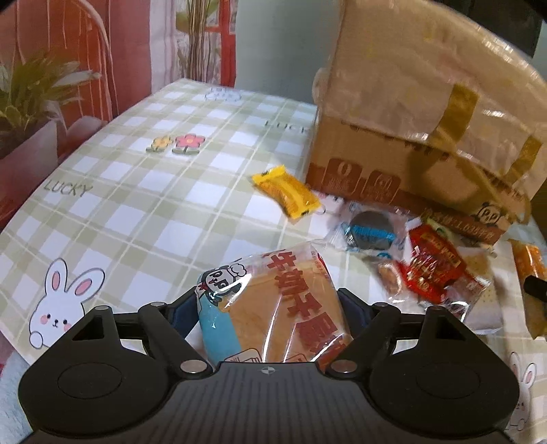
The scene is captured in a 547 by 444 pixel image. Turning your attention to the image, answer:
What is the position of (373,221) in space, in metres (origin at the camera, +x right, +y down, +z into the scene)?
(0.097, -0.009, 0.227)

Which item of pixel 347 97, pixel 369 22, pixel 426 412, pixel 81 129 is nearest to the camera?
pixel 426 412

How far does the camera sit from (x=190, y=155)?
298mm

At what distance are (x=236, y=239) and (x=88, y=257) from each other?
0.472ft

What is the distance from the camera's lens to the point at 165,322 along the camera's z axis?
8.2cm

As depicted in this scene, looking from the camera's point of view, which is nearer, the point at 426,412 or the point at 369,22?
the point at 426,412

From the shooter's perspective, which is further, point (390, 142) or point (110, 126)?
point (110, 126)

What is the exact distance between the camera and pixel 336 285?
0.21 metres

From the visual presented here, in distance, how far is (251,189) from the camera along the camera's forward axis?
10.63 inches

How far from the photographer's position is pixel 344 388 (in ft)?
0.17

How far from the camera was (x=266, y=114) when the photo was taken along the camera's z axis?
39.2 cm

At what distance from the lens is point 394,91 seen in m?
0.17

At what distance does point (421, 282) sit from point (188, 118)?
38.1 centimetres

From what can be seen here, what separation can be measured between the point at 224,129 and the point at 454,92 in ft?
0.98

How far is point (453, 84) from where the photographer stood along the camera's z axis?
0.14 m

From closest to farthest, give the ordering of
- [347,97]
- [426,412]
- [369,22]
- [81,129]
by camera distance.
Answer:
[426,412] → [369,22] → [347,97] → [81,129]

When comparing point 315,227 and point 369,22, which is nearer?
point 369,22

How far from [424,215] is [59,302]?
382 millimetres

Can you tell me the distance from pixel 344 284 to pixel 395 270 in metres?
0.05

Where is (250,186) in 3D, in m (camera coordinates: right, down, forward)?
(-0.021, -0.048, 0.273)

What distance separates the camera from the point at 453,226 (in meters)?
0.26

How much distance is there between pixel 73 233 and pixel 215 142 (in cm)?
21.0

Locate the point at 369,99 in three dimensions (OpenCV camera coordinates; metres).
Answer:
(0.083, -0.110, 0.182)
